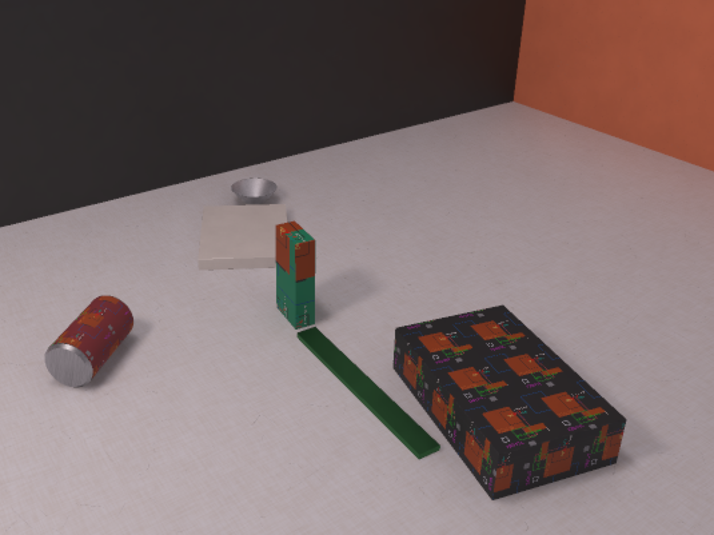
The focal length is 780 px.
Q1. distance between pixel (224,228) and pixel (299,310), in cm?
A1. 29.4

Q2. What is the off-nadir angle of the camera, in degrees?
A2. 60

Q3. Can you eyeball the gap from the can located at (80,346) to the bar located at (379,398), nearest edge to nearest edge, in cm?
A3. 22.2

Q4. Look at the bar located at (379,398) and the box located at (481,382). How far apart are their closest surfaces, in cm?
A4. 1.5

